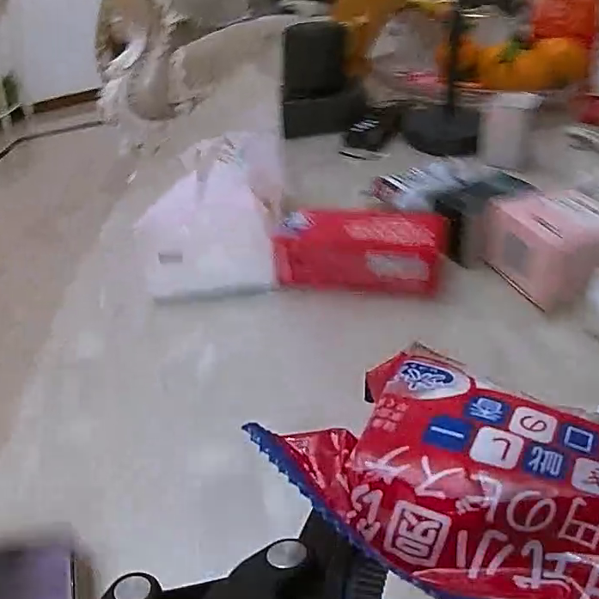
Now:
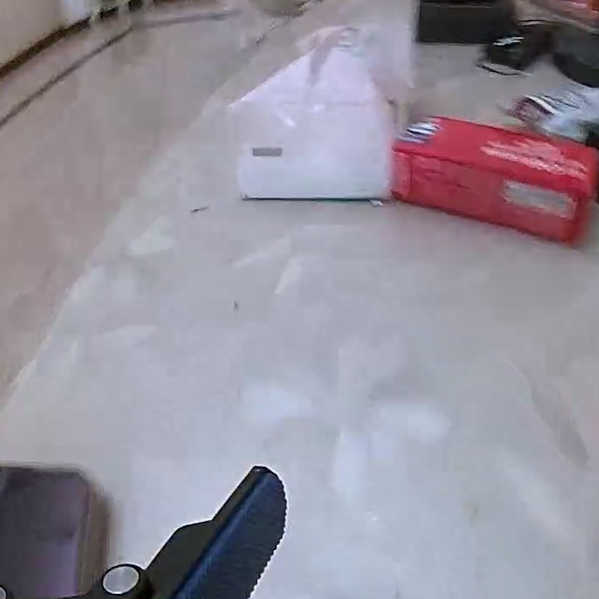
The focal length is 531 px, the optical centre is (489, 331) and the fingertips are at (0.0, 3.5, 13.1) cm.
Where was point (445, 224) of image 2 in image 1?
[324, 298]
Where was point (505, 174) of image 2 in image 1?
[367, 250]
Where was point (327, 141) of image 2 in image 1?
[219, 242]
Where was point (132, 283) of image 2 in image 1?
[75, 384]
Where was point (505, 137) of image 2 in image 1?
[364, 219]
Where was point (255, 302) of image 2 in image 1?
[183, 385]
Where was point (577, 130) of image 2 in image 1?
[424, 201]
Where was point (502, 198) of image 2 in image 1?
[367, 270]
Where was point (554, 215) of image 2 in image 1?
[412, 277]
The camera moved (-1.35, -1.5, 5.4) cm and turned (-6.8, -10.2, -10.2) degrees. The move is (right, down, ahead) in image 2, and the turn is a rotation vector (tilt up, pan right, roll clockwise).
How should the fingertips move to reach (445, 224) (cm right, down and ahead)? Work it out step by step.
In image 1: (324, 298)
Lens distortion: too large to triangulate
Depth by eye ≈ 27.9 cm
Right of the camera = (x − centre x) × depth / focal length = (445 − 489) × 27.9 / 531 = -2.3 cm
Down from the camera = (y − centre y) × depth / focal length = (224 − 331) × 27.9 / 531 = -5.6 cm
From the fingertips = (right, down, depth) − fingertips = (-2.3, -5.6, 27.9) − (0.0, 3.5, 13.1) = (-2.3, -9.1, 14.8) cm
Is that point where the fingertips would close? no
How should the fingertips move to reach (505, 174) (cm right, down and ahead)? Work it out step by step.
In image 1: (367, 250)
Lens distortion: too large to triangulate
Depth by eye ≈ 25.8 cm
Right of the camera ≈ 0.8 cm
Down from the camera ≈ -7.9 cm
From the fingertips = (right, down, depth) − fingertips = (0.8, -7.9, 25.8) − (0.0, 3.5, 13.1) = (0.8, -11.4, 12.7) cm
Is that point where the fingertips would close? no
